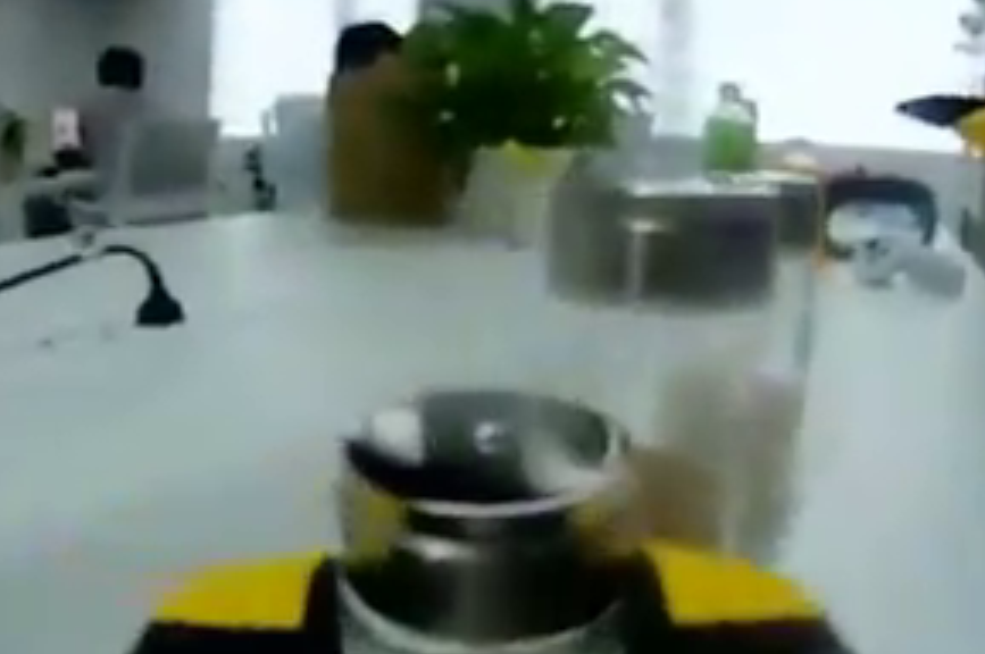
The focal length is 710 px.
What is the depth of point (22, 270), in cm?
66.7
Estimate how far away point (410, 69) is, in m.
1.067
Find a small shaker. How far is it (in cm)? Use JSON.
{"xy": [482, 499], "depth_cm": 8.3}
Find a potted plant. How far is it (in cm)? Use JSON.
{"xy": [519, 83], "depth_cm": 97.5}
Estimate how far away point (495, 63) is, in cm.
97.4
